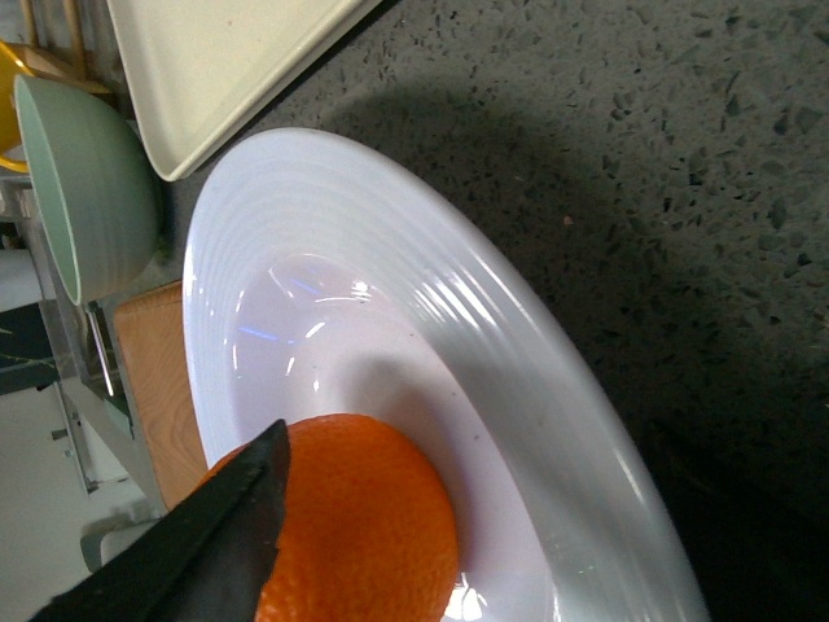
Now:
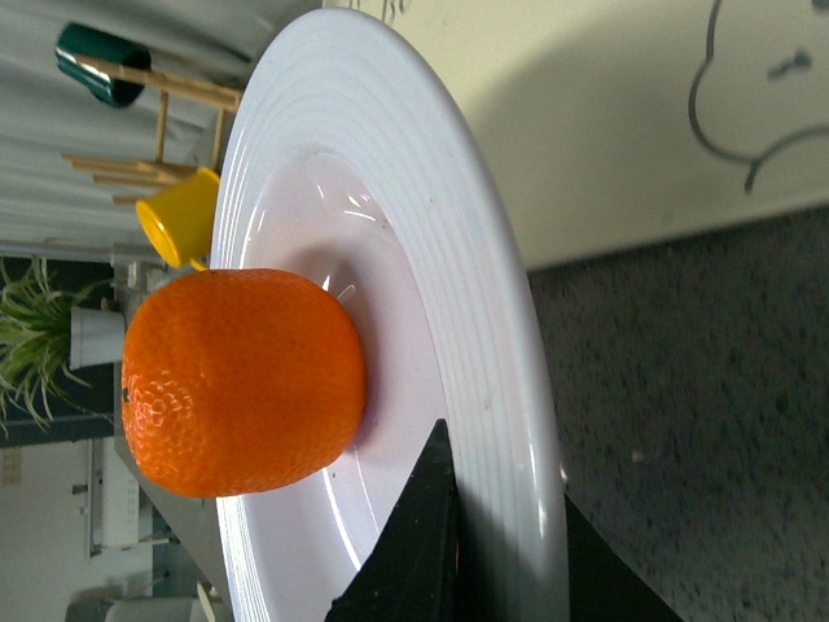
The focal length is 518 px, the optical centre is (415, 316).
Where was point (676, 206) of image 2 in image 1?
out of view
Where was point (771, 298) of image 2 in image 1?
out of view
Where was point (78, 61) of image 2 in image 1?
out of view
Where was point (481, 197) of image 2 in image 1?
moved
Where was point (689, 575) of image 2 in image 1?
hidden
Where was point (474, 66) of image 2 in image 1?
out of view
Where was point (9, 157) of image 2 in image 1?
out of view
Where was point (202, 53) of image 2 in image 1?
out of view
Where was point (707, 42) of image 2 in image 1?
out of view
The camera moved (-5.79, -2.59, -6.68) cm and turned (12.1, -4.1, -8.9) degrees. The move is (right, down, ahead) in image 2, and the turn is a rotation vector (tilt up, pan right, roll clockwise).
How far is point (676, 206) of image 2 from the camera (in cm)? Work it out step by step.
Same point in image 1: out of view, so can't triangulate
Depth by eye ≈ 17.0 cm
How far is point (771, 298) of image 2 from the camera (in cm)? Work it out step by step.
Same point in image 1: out of view, so can't triangulate
Depth by eye ≈ 15.0 cm
